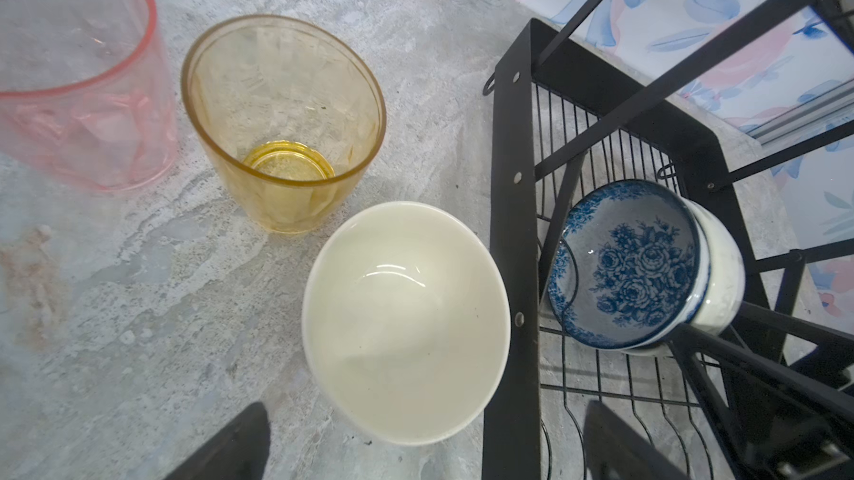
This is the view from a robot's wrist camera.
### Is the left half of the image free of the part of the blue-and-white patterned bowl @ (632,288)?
Yes

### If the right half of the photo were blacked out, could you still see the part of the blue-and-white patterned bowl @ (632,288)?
No

